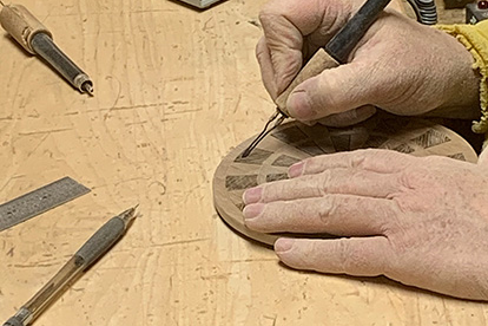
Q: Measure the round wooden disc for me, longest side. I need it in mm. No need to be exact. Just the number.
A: 128
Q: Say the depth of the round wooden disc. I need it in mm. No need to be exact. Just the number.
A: 718
